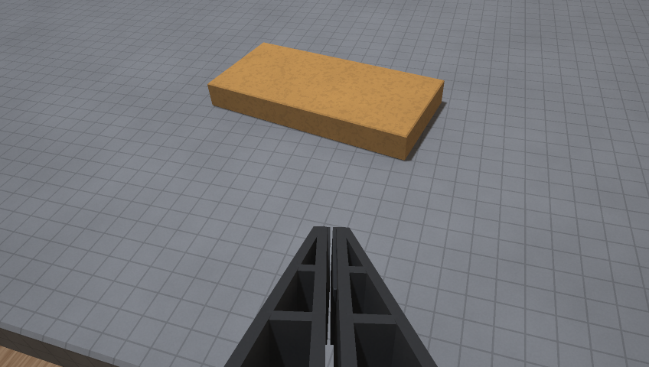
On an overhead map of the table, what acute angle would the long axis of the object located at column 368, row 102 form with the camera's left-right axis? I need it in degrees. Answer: 29
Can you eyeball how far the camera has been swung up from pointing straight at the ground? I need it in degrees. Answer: 47
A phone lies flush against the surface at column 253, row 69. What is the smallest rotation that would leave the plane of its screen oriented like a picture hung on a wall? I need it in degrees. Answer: 90
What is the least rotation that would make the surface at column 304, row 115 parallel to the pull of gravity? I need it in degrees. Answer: 0
